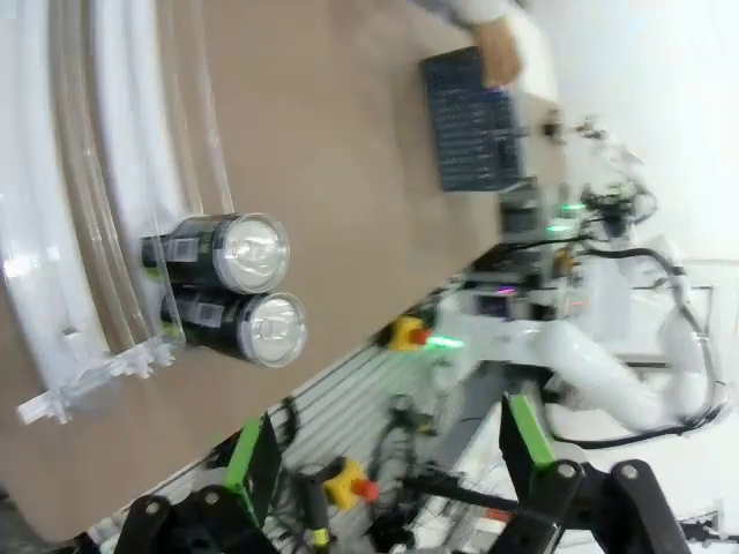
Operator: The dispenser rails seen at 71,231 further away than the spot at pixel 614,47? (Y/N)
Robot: N
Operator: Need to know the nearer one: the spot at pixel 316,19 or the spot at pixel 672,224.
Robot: Pretty sure it's the spot at pixel 316,19.
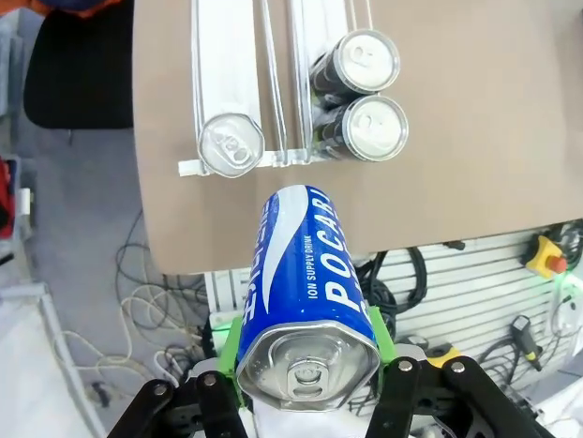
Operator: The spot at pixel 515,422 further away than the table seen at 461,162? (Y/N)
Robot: N
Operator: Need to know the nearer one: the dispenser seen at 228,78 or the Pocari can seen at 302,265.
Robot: Pretty sure it's the Pocari can.
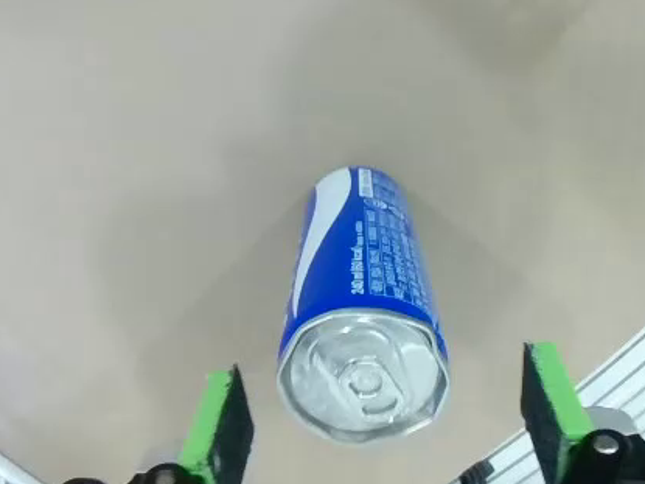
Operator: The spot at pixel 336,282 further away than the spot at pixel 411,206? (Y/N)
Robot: N
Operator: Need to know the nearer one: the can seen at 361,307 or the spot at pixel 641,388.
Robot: Pretty sure it's the can seen at 361,307.
